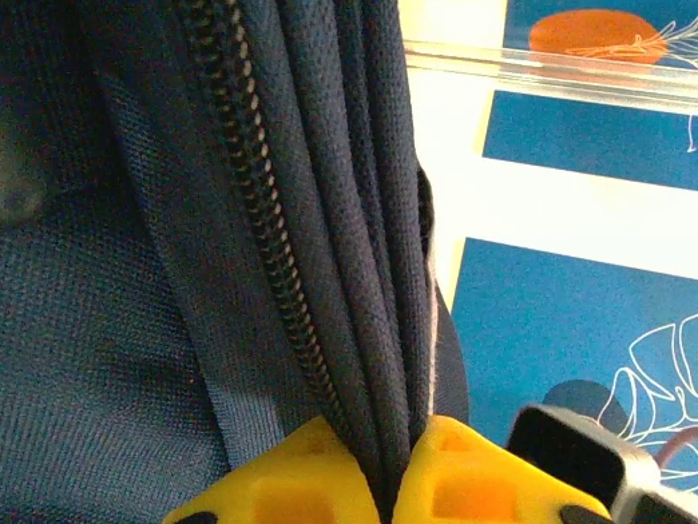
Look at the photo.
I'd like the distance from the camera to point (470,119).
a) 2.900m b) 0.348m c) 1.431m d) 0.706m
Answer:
d)
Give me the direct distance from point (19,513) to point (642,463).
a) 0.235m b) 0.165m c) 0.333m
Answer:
b)
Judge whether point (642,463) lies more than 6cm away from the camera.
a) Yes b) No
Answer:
a)
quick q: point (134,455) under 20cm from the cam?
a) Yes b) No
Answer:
a)
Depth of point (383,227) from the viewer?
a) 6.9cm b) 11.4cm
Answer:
a)
